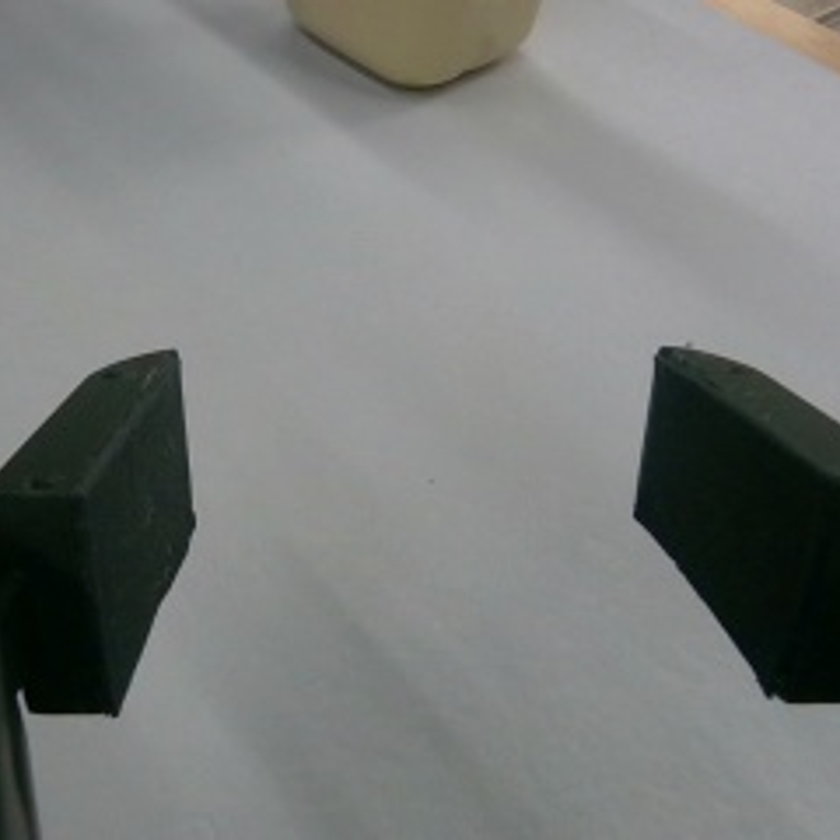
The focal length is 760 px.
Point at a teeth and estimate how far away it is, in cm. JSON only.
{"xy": [418, 43], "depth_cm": 27.2}
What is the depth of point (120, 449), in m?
0.081
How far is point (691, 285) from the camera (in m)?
0.241
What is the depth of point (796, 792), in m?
0.148
